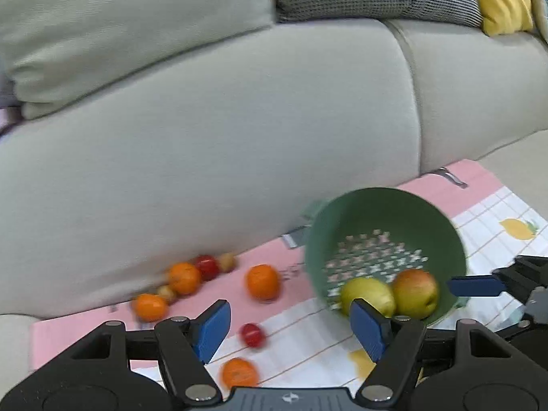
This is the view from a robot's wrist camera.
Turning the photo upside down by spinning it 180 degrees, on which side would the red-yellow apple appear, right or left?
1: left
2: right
1

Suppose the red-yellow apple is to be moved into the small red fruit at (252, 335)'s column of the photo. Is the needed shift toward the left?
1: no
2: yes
2

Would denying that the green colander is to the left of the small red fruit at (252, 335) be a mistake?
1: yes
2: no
2

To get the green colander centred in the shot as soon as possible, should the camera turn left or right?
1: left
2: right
2

